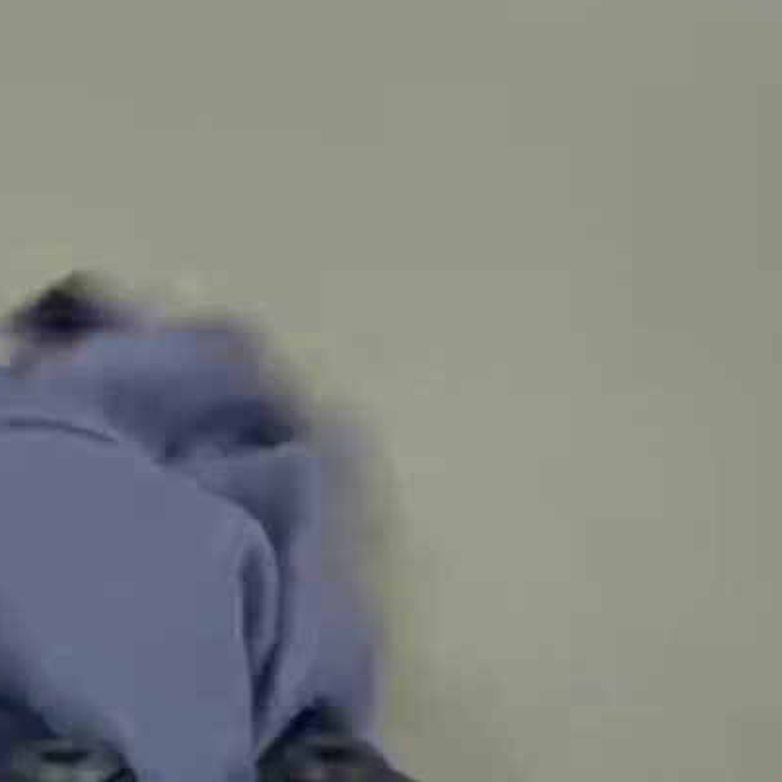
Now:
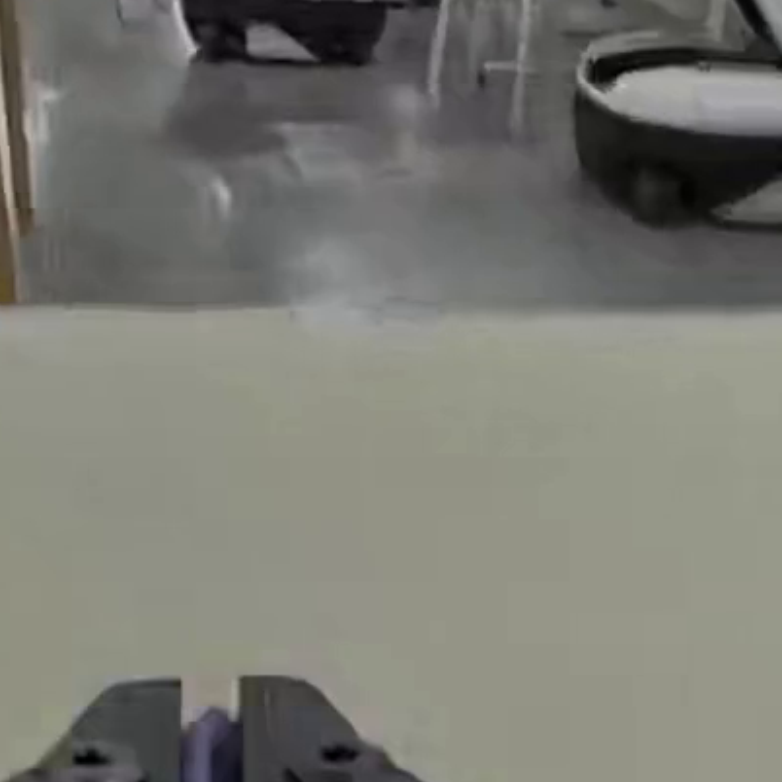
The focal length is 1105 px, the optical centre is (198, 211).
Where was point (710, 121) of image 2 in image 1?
out of view
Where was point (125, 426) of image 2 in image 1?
out of view
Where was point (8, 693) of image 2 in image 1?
out of view
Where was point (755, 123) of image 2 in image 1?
out of view
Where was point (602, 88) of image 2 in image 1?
out of view
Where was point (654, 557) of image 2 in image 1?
out of view
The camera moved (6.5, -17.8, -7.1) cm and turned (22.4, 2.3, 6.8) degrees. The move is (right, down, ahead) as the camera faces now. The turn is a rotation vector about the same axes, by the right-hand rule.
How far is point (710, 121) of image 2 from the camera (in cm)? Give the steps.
Match in image 1: out of view, so can't triangulate
Estimated depth ≈ 226.5 cm
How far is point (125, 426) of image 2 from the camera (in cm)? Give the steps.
Match in image 1: out of view, so can't triangulate
Estimated depth ≈ 76.7 cm
